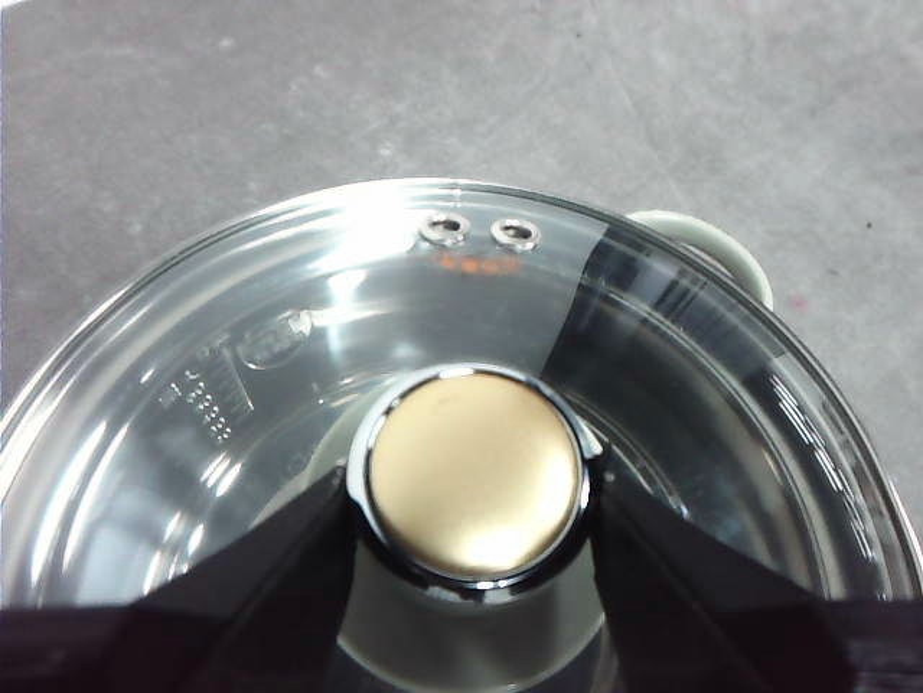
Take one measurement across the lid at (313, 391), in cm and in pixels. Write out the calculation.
Actual span ≈ 23.2 cm
Opposite edges: (22, 395), (831, 385)
Span in pixels = √((831 - 22)² + (395 - 385)²) = 809 px
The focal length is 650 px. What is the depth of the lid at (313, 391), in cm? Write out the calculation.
Depth = focal length · actual span / span in pixels = 650 · 23.2 / 809 = 18.6 cm
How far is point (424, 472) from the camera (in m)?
0.108
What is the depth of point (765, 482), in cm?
20.6
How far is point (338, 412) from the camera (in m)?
0.231
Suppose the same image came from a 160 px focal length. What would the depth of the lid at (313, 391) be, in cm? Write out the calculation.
Depth = focal length · actual span / span in pixels = 160 · 23.2 / 809 = 4.6 cm
